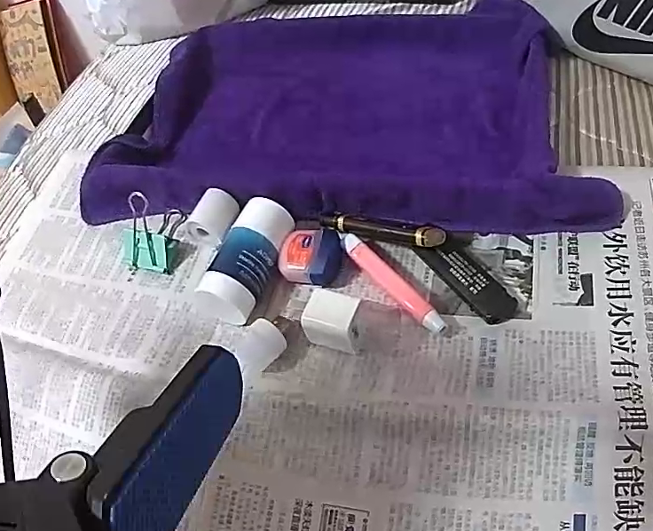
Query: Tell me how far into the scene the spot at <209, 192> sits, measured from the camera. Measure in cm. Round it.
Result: The spot at <209, 192> sits about 38 cm away.
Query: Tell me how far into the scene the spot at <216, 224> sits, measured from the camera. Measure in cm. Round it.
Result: The spot at <216, 224> sits about 37 cm away.
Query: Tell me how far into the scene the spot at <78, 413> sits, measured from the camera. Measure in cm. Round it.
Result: The spot at <78, 413> sits about 32 cm away.
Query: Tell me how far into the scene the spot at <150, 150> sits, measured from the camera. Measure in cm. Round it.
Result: The spot at <150, 150> sits about 44 cm away.
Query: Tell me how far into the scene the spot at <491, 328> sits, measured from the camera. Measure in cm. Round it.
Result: The spot at <491, 328> sits about 30 cm away.
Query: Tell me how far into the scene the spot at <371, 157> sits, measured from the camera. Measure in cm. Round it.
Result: The spot at <371, 157> sits about 39 cm away.
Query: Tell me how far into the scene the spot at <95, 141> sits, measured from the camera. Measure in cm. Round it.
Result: Close to 51 cm.
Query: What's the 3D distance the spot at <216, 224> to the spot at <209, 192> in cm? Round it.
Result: Best guess: 3 cm.
